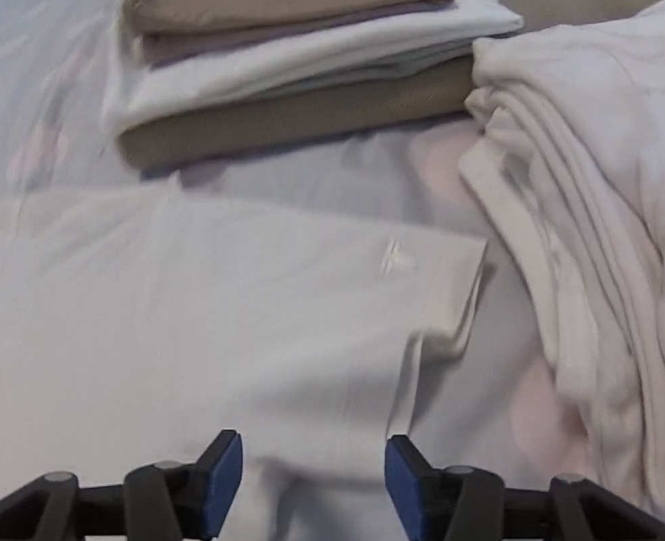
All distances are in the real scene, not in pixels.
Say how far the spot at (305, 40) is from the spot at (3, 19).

85.9 centimetres.

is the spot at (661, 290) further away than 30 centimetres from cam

No.

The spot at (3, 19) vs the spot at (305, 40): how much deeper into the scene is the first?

47.2 centimetres.

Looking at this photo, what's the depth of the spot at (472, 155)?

26.2 centimetres.

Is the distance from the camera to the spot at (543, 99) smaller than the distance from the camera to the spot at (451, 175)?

Yes.

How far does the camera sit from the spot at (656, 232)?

14.7 centimetres.

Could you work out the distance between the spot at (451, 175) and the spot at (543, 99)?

9.1 centimetres.

